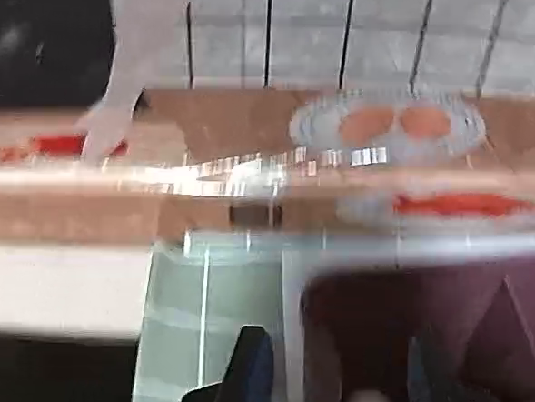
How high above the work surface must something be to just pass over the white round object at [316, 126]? The top of the white round object at [316, 126] is 10.6cm above the work surface.
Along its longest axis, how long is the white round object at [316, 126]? The longest side of the white round object at [316, 126] is approximately 12.0cm.
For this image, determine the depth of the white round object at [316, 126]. In this image, the depth of the white round object at [316, 126] is roughly 32.4cm.
